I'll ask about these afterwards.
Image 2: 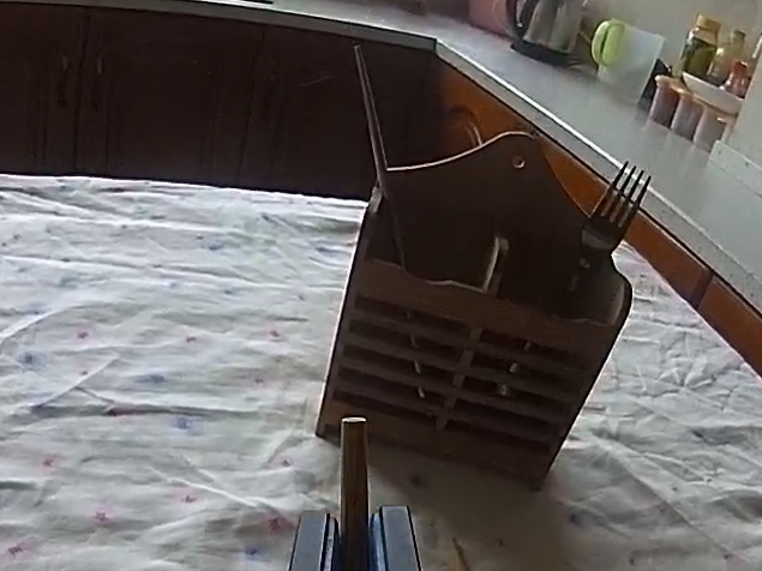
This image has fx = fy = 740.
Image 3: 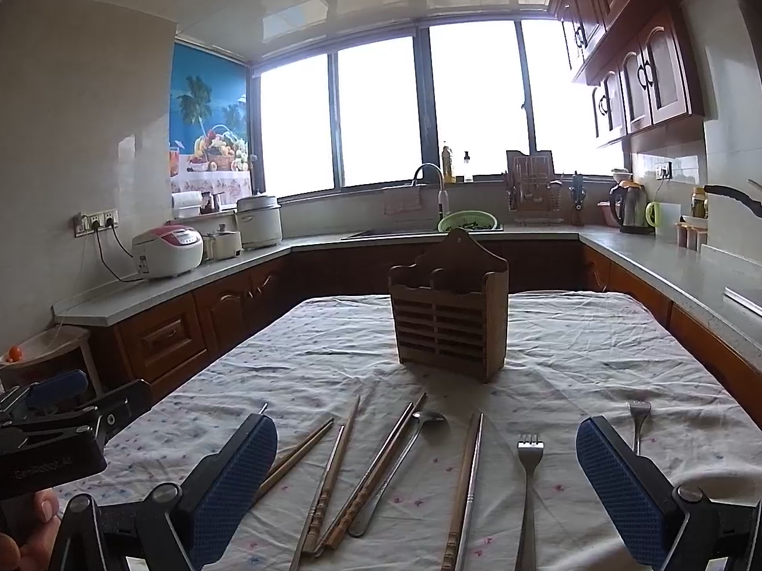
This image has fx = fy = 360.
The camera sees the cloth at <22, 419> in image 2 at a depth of 38.2 centimetres.
